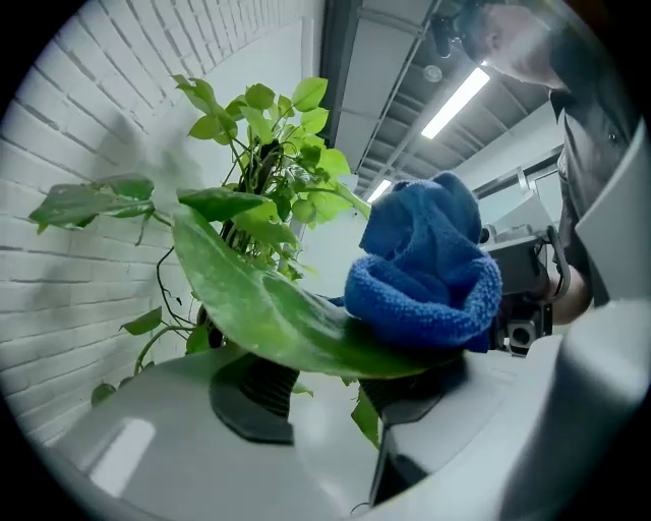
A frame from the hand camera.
What depth does the camera see the point at (386, 185) at? Report lengths in cm. 323.3 cm.
Of the point at (288, 256) and the point at (333, 251), is the latter farther from the camera? Reply YES or NO. YES.
Work out whether the point at (252, 176) or the point at (260, 136) is the more distant one. The point at (252, 176).
Which has the larger distance to the camera, the point at (262, 176) or the point at (225, 198)? The point at (262, 176).
I want to know how far the point at (288, 256) is from the point at (333, 251). Report lengths in cm. 413.2 cm.
